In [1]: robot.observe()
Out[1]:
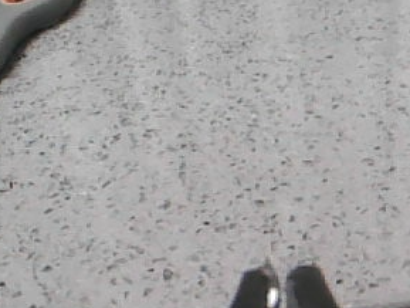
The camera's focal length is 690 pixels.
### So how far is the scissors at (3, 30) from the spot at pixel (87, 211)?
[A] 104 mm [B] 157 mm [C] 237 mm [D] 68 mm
[A]

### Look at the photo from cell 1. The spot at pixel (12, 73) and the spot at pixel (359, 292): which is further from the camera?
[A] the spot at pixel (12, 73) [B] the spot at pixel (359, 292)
[A]

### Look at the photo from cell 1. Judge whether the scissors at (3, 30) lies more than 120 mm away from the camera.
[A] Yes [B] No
[A]

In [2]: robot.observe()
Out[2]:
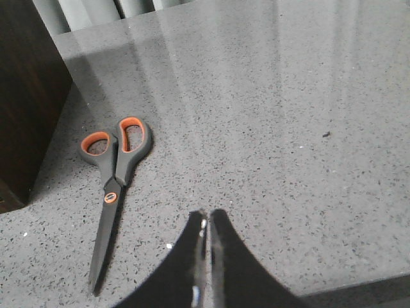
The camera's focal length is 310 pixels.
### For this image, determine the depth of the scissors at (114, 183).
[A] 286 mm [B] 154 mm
[A]

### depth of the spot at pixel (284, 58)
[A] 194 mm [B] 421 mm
[B]

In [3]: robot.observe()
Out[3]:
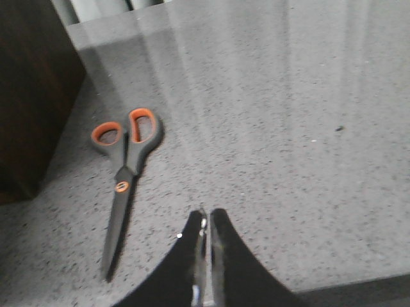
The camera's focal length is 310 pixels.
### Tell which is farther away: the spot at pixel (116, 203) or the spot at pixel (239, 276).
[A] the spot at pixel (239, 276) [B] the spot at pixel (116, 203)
[B]

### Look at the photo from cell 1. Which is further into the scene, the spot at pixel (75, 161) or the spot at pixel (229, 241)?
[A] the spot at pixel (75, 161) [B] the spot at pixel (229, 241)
[A]

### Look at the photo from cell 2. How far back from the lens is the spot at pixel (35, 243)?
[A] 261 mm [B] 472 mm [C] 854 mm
[A]

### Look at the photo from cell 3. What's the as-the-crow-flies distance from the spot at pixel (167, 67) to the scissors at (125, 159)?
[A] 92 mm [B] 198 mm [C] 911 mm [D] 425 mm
[B]

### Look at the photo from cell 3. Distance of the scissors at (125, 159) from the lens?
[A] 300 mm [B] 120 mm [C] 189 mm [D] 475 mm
[A]

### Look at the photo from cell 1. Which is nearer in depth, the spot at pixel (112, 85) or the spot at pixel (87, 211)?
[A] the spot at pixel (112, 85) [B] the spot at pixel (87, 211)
[B]

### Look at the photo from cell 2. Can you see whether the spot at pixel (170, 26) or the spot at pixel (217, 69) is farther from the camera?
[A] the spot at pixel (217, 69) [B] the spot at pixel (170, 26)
[B]

